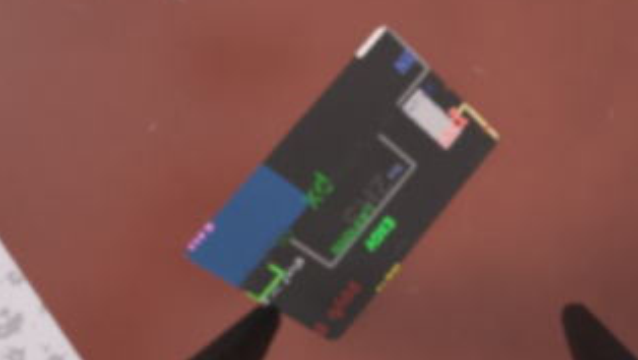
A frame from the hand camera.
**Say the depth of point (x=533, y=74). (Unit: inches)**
5.6 in

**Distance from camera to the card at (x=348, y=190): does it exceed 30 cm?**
No

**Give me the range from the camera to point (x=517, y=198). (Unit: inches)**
6.0 in

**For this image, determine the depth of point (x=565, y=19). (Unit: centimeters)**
13.8 cm

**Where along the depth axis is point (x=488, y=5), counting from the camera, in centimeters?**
13.5 cm

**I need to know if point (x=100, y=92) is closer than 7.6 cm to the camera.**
No

